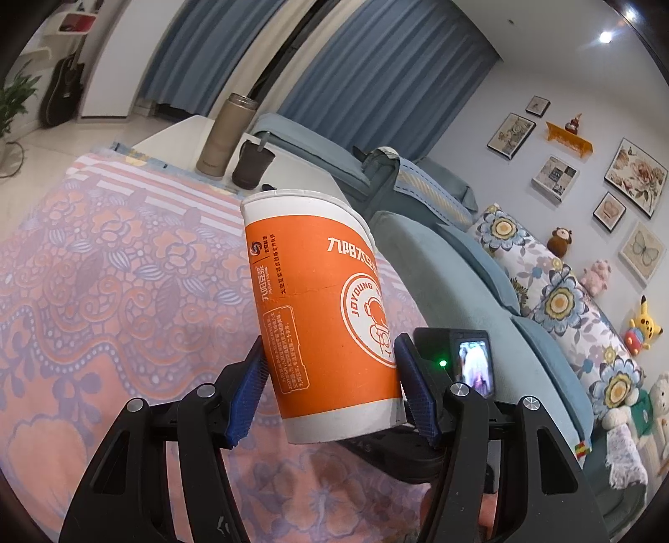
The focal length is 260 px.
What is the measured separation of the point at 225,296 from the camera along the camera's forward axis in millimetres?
280

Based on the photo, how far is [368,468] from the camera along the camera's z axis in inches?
8.09

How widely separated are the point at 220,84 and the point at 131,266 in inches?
85.38

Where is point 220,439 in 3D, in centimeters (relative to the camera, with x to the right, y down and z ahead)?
(-3.5, 4.9, 6.1)

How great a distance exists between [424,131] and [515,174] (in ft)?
3.67

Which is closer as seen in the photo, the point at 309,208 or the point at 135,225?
the point at 309,208

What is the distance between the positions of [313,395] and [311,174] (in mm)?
990

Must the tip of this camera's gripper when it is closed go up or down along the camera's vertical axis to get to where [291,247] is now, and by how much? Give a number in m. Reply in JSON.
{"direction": "up", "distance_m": 0.047}

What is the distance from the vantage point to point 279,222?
111 mm

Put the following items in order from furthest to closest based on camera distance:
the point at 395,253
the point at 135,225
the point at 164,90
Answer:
the point at 164,90, the point at 395,253, the point at 135,225

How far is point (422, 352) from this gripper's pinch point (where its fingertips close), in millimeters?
62

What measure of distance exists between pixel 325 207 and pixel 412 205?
1293 mm

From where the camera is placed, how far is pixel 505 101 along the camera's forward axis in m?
1.62

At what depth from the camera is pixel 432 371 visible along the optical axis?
90mm

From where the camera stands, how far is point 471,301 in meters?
0.82

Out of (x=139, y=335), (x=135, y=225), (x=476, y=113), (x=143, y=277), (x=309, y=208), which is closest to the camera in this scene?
(x=309, y=208)

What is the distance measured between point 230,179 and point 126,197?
0.915ft

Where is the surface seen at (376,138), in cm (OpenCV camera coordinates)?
(41.1, -133.4, 221.8)

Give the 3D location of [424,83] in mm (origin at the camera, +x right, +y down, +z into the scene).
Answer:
(878, -1888, 1882)

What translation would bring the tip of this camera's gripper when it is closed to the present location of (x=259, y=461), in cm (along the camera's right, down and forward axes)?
(-6.0, 11.6, 3.2)

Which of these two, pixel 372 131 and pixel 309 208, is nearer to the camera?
pixel 309 208

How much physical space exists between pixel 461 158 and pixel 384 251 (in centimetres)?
162.2

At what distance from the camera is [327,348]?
0.312 feet

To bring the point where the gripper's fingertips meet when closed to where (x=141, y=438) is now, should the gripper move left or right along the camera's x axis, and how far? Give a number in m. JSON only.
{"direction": "left", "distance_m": 0.055}

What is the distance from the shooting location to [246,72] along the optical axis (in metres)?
1.53

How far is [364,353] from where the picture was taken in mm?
98

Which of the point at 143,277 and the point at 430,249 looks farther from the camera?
the point at 430,249
